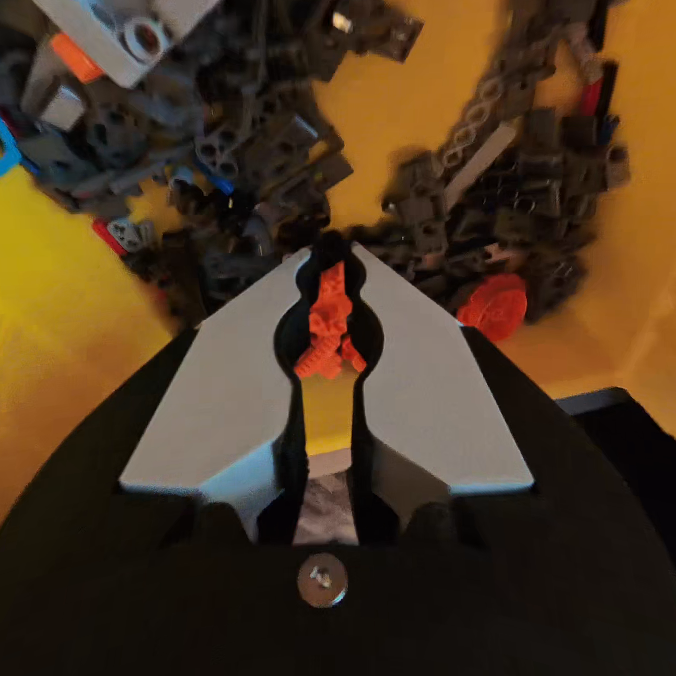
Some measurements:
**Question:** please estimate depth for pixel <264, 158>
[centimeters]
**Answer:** ~12.9 cm.

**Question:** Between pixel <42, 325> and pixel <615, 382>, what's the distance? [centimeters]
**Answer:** ~23.2 cm.

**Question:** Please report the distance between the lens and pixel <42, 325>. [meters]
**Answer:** ~0.123 m.

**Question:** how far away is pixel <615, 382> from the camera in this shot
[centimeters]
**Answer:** ~20.2 cm.

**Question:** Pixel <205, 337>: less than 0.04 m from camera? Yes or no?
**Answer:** No.

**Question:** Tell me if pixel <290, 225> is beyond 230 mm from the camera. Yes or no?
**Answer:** No.

